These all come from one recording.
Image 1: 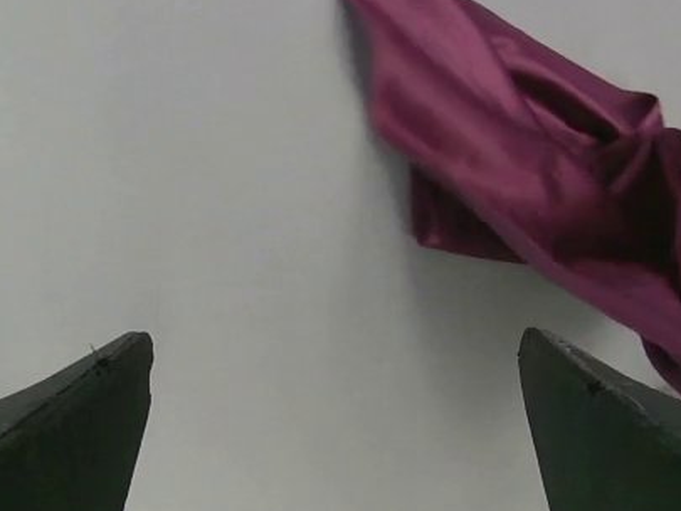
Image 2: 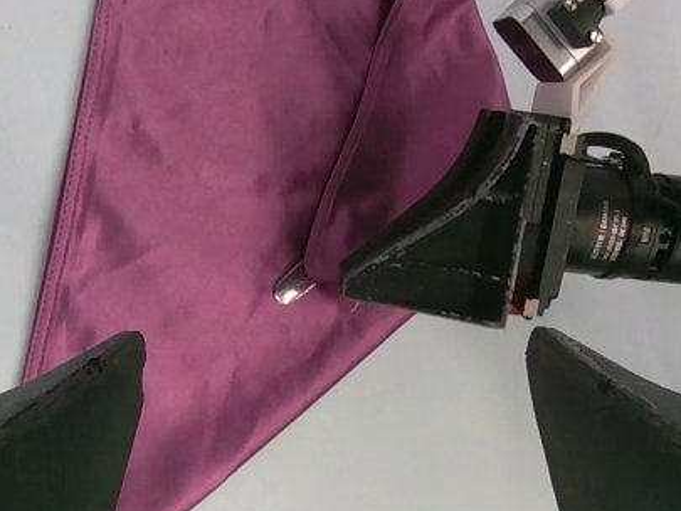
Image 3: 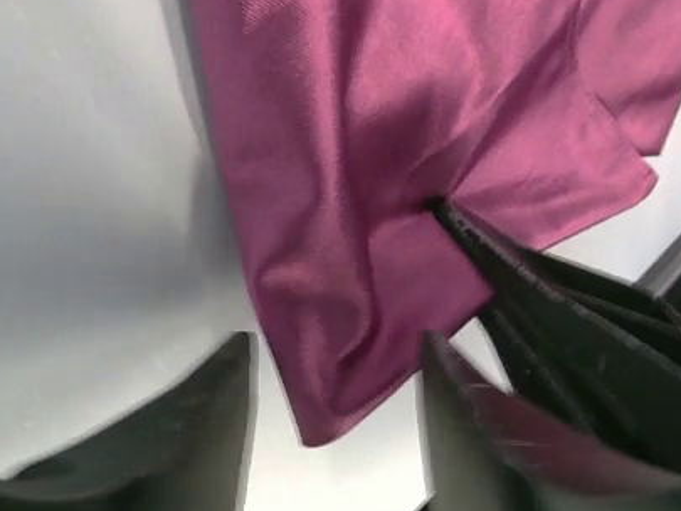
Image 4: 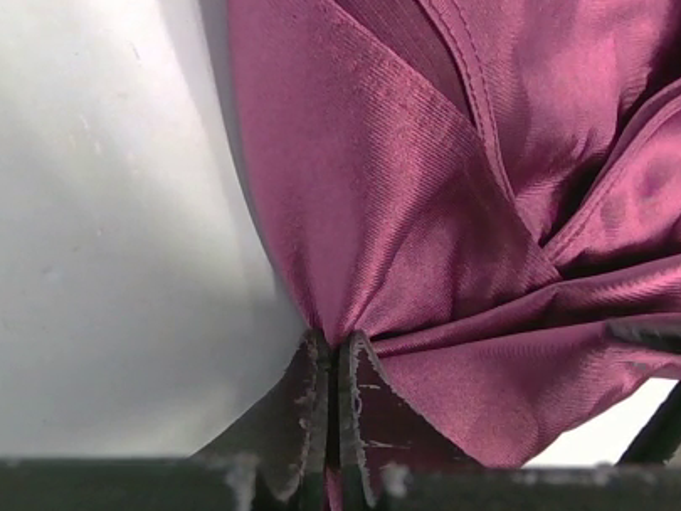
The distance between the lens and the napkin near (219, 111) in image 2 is 13.6 inches.
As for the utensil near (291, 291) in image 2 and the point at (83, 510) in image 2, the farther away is the utensil near (291, 291) in image 2.
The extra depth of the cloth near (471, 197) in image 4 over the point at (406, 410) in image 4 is 2.6 inches.
